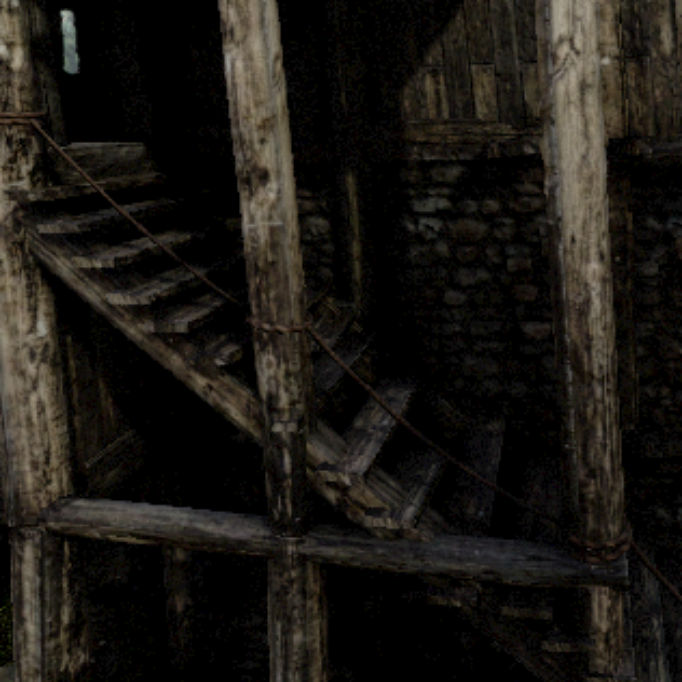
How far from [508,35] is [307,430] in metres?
4.03

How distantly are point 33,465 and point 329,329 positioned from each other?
8.80 feet

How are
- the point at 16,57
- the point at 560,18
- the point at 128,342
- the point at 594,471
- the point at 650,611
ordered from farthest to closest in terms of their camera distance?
the point at 128,342, the point at 650,611, the point at 16,57, the point at 594,471, the point at 560,18

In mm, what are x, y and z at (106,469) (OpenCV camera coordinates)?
(-2097, 1109, 7141)

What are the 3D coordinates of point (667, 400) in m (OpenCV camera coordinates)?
(3.26, 0.59, 6.65)

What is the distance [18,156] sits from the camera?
18.9ft

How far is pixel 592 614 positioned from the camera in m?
5.11

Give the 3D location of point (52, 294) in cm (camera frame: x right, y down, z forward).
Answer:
(-234, -44, 621)

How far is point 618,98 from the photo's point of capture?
5.86 m

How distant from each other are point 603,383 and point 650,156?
260cm

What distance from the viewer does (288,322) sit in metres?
5.30

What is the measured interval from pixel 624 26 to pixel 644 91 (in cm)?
63

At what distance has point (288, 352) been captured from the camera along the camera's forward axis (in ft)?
17.6

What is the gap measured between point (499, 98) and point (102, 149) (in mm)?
3777

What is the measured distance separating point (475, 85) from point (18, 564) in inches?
230

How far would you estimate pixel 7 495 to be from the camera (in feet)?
21.4

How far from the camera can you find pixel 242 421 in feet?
18.7

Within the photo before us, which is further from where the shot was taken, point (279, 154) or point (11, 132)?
point (11, 132)

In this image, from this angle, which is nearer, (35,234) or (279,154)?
(279,154)

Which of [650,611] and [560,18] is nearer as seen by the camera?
[560,18]

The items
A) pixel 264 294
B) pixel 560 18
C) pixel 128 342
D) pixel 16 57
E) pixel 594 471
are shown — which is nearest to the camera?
pixel 560 18

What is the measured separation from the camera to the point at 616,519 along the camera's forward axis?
4.89 metres

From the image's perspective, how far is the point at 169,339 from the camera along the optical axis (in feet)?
18.8
